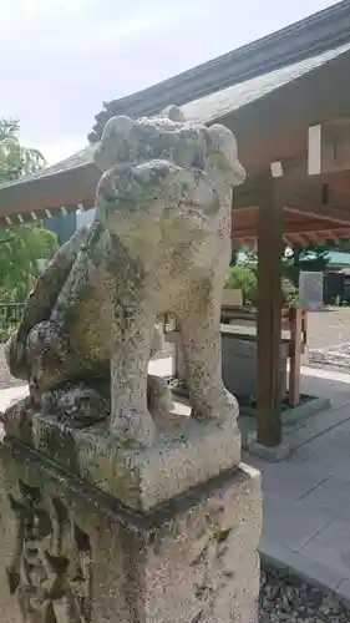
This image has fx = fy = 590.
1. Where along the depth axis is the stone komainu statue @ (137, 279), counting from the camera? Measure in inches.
The depth is 63.0 in.
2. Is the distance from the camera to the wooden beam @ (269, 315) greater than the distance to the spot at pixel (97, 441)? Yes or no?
yes
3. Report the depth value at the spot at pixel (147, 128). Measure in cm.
About 159.9 cm from the camera.
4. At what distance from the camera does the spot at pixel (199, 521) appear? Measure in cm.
Depth: 170.7 cm.
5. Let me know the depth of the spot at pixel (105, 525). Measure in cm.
The spot at pixel (105, 525) sits about 165.8 cm away.
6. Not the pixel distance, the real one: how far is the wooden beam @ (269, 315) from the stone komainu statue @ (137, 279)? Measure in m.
Roughly 3.122 m in a straight line.
